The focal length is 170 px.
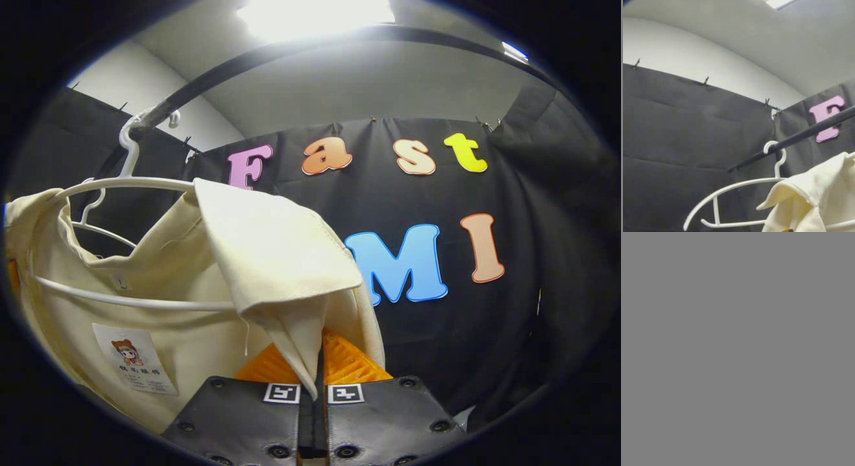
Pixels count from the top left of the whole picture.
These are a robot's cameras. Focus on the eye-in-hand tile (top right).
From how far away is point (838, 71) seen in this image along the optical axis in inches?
77.29

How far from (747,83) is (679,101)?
858mm

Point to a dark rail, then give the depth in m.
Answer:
(829,122), 0.263 m

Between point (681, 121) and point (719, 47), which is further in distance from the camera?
point (719, 47)

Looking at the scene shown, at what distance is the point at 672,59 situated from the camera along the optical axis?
1359 mm

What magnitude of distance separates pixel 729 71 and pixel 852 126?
1.309m

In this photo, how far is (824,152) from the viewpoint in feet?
3.000

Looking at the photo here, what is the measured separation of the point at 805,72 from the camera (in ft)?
7.041

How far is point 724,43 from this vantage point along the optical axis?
6.441 ft

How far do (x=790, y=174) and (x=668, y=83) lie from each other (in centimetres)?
113.4

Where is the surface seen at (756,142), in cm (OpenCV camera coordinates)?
(12.6, 21.8, 120.4)

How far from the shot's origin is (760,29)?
1722 mm

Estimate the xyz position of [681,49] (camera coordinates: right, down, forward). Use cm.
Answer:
(-63.7, -77.1, 150.3)

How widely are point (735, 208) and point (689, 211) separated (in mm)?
270

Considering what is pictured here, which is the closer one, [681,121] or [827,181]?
[827,181]

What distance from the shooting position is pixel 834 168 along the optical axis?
137mm

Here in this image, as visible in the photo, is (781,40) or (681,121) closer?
(681,121)

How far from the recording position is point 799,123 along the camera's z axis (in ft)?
3.943
